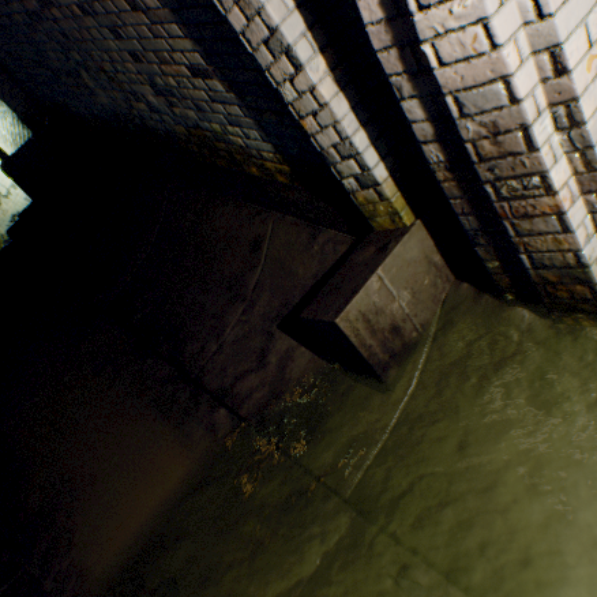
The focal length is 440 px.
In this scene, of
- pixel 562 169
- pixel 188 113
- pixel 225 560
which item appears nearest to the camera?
pixel 562 169

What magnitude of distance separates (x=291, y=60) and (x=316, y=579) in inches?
98.4

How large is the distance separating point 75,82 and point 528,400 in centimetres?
468

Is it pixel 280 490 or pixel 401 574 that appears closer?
pixel 401 574

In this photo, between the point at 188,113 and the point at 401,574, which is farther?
the point at 188,113

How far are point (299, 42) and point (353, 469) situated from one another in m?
2.07

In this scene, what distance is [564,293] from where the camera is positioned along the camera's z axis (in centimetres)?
186

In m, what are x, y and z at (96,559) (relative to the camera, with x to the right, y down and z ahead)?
(-1.30, 1.69, 2.52)

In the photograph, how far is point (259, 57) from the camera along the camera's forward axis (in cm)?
217

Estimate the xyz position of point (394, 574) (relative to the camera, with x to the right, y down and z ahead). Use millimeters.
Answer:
(442, 1283, 1934)

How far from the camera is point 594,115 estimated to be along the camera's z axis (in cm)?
148

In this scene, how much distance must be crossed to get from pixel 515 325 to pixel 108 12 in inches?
127

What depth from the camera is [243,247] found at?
11.5ft

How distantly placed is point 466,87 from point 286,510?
85.2 inches

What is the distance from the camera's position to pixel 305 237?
10.4 ft

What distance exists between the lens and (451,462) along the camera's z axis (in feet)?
6.70

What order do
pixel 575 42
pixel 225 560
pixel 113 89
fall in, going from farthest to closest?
pixel 113 89 → pixel 225 560 → pixel 575 42

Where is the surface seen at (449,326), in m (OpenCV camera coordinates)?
(0.81, 0.17, 2.47)

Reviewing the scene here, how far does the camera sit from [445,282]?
2.50m

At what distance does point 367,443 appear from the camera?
94.8 inches

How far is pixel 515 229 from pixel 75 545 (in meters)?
3.10

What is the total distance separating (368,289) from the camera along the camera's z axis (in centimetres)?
223

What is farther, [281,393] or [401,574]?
[281,393]
